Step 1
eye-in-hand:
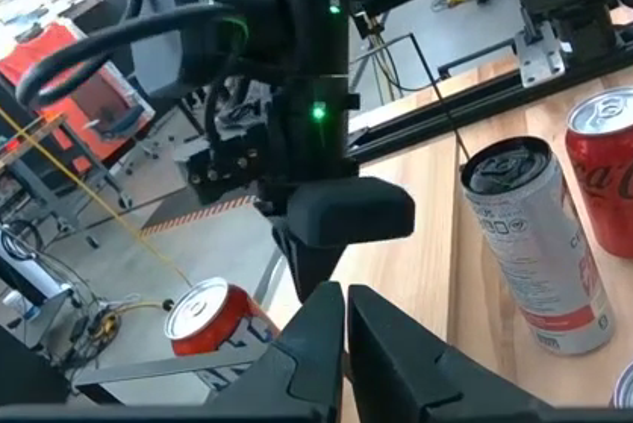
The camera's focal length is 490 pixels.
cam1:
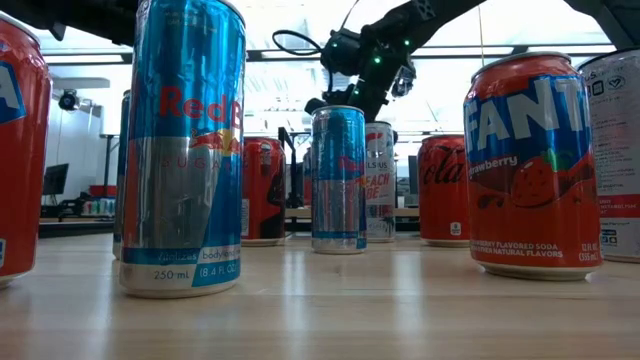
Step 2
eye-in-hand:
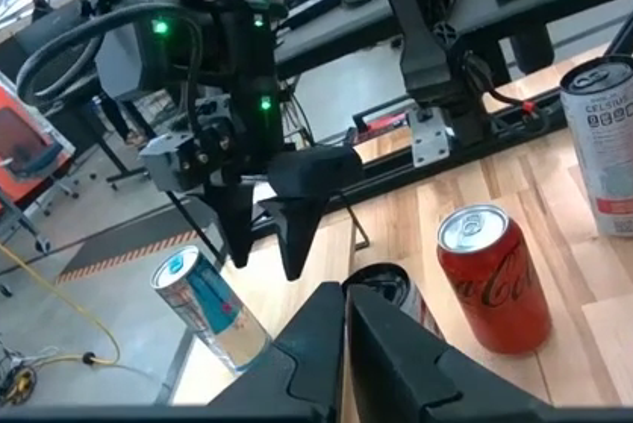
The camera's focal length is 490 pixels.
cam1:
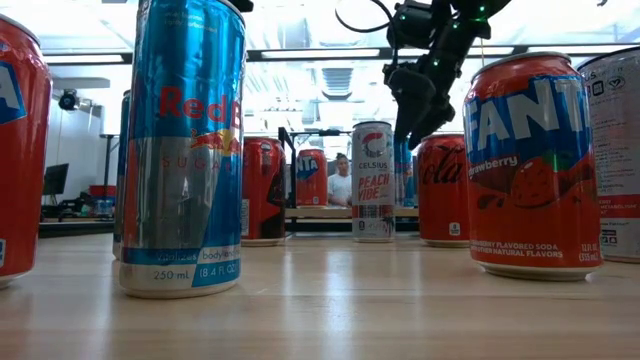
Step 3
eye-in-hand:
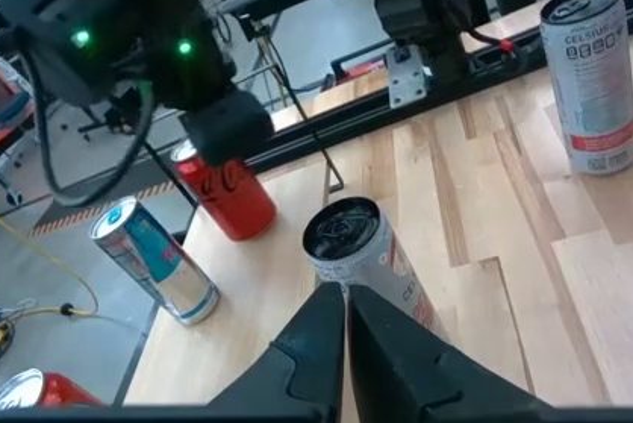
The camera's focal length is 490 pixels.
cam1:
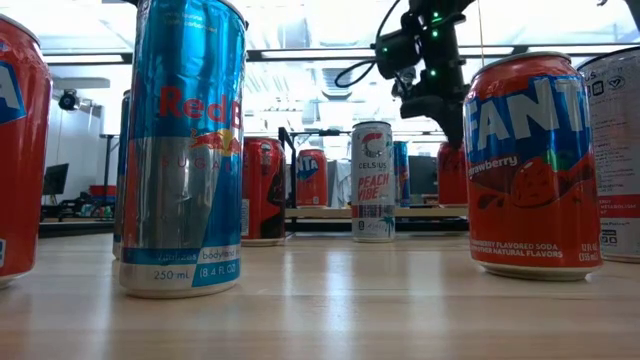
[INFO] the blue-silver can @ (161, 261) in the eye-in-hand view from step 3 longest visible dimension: 14.2 centimeters
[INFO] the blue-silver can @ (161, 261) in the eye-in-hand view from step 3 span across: 5.2 centimeters
